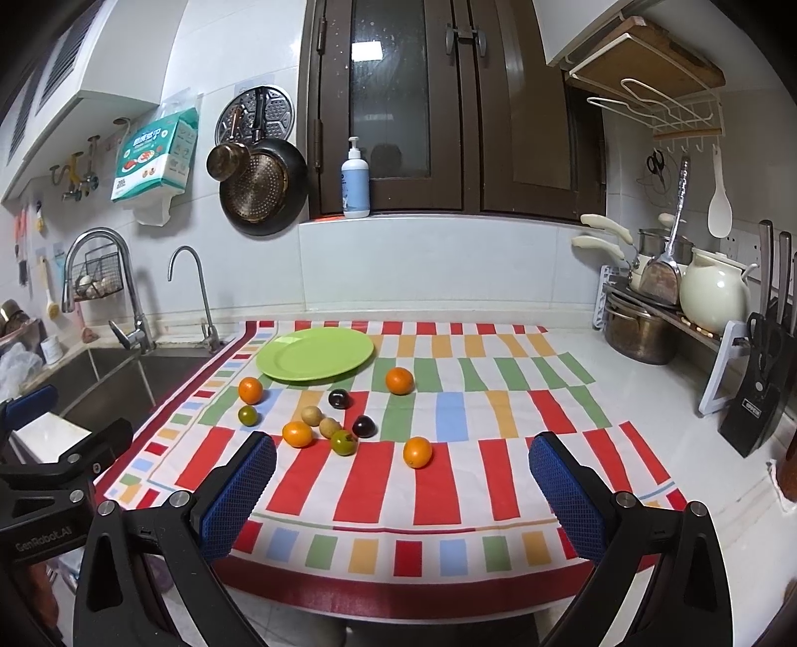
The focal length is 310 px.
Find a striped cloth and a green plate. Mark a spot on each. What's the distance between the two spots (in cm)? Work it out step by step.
Striped cloth: pixel (449, 477), depth ≈ 29.6 cm
Green plate: pixel (278, 363), depth ≈ 52.7 cm
Difference in the image plane ≈ 29.4 cm
Depth difference = 52.7 − 29.6 = 23.1 cm
Distance = √(difference in the image plane² + depth difference²) = √(29.4² + 23.1²) = 37.4 cm
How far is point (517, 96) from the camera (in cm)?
53.2
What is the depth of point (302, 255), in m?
0.642
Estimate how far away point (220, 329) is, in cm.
69.4
